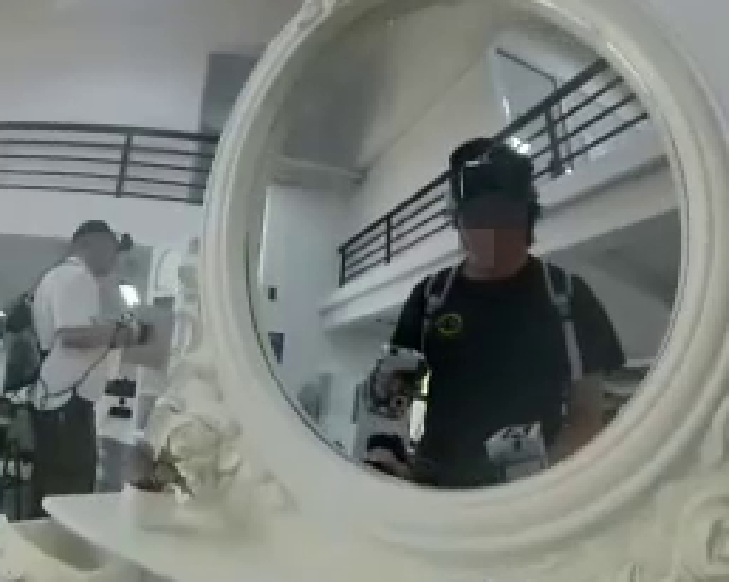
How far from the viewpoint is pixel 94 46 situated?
3.450 metres

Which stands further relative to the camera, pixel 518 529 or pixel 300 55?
pixel 300 55

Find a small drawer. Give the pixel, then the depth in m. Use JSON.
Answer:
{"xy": [66, 569], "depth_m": 0.229}

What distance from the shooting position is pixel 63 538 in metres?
0.314

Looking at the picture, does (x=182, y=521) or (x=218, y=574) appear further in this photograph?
(x=182, y=521)

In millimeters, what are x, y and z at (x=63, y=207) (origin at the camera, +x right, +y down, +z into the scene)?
(-2511, -859, 3124)

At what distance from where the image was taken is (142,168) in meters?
3.492

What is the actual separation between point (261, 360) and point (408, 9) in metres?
0.486

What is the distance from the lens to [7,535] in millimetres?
259

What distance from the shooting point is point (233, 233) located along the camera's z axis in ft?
1.700

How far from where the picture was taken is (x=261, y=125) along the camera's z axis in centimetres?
56.4

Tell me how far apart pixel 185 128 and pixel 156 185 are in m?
0.631

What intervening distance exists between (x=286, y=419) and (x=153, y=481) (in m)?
0.150

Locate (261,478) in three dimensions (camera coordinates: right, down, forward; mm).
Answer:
(-94, 190, 404)

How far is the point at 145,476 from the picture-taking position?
35.4cm

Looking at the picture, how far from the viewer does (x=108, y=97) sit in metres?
3.466

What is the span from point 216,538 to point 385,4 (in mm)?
676

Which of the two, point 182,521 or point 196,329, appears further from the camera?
point 196,329
